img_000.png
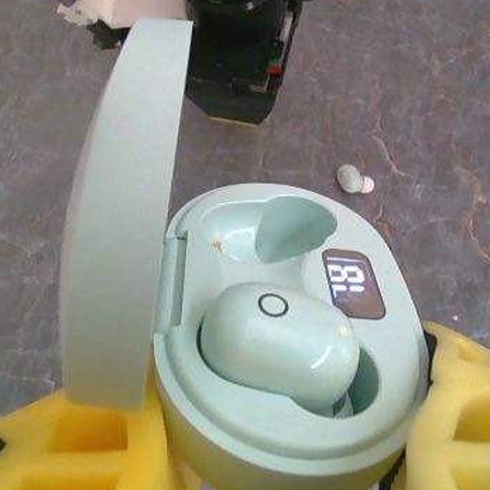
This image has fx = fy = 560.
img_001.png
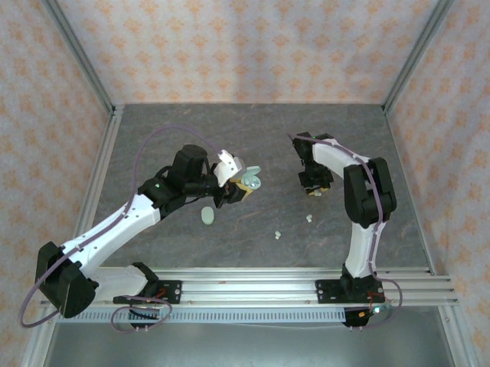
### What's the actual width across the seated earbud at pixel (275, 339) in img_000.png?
1.4 centimeters

